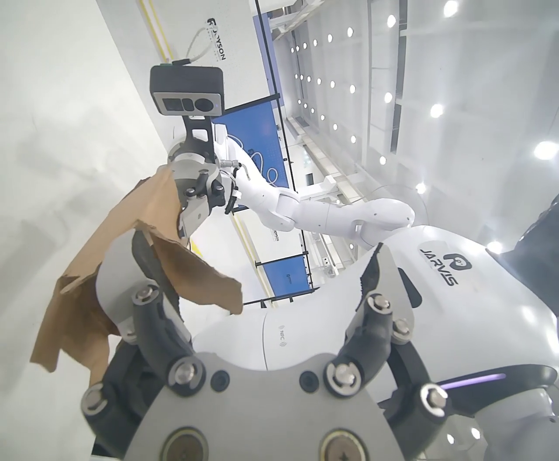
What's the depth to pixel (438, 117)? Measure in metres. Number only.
3.556
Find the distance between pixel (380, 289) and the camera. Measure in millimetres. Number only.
89
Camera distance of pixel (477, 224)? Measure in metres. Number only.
3.543
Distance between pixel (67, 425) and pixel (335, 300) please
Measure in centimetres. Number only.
40.5
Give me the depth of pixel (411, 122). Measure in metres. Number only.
4.068
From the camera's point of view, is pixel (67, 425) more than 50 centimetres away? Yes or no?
no
